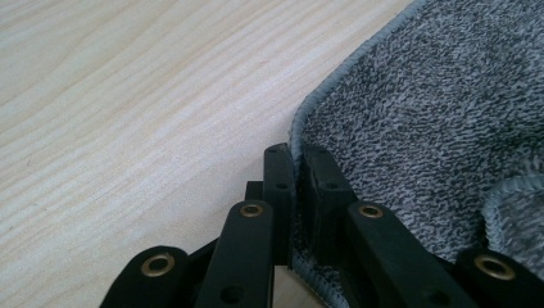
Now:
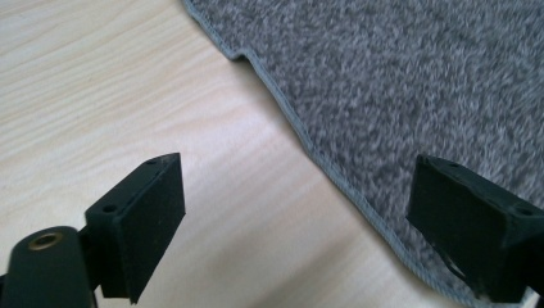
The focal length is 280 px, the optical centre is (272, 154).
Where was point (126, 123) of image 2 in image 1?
[81, 233]
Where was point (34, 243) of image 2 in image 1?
on the gripper
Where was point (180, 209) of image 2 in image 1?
on the gripper
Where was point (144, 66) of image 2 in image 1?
[104, 136]
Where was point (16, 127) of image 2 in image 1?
out of view
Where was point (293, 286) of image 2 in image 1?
out of view
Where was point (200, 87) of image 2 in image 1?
[183, 167]
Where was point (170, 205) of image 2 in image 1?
on the gripper
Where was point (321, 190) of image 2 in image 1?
out of view
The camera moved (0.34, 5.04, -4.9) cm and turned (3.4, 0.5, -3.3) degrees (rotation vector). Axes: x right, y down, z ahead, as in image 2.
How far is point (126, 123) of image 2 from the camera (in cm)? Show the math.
Same point in image 1: (81, 233)
Lens distortion: small
Corrected for the turn = (81, 233) rotated by (-3.4, -0.5, 3.3) degrees = (69, 240)
Parallax in y = 240 - 123 = 117 px
Pixels from centre = 240 - 154 = 86 px
Depth = (focal length × move down - pixels from centre × move ahead) / parallax = (280 × 5.04 - 86 × (-4.9)) / 117 = (1411.2 - (-421.4)) / 117 = 1832.6 / 117 = 15.7 cm
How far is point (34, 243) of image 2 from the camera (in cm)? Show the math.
Same point in image 1: it moves with the camera, so can't triangulate
Estimated depth ≈ 6.0 cm
